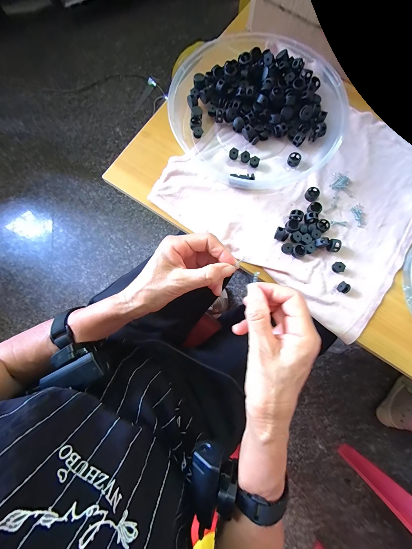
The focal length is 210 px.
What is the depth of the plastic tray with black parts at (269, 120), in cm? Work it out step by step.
Edge pixels: (167, 110), (349, 110)
Physical size ≈ 25.9 cm
Apparent size = 349 - 167 = 182 px
Depth = focal length * physical size / apparent size = 210 * 25.9 / 182 = 29.9 cm
